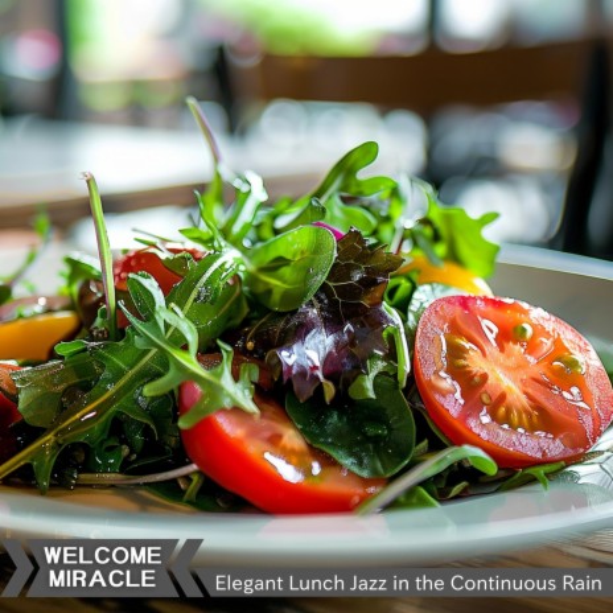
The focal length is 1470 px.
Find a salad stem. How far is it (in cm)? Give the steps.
Pixel: (103, 254)
Opposite edges: (89, 172), (115, 338)
Size in pixels = √((115 - 89)² + (338 - 172)²) = 168 px
True size ≈ 4.9 cm
Distance from the camera = focal length × true size / size in pixels = 1470 × 4.9 / 168 = 42.9 cm
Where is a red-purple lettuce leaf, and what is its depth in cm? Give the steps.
Pixel: (332, 324)
Opposite edges: (286, 382), (387, 252)
Size in pixels = √((387 - 286)² + (382 - 252)²) = 165 px
True size ≈ 4.8 cm
Distance from the camera = focal length × true size / size in pixels = 1470 × 4.8 / 165 = 42.8 cm
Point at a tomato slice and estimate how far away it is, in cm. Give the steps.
Pixel: (270, 460)
Opposite edges: (180, 410), (357, 502)
Size in pixels = √((357 - 180)² + (502 - 410)²) = 199 px
True size ≈ 5.3 cm
Distance from the camera = focal length × true size / size in pixels = 1470 × 5.3 / 199 = 39.2 cm
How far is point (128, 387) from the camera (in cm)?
40.8
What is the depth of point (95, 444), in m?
0.41
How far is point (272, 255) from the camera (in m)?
0.43
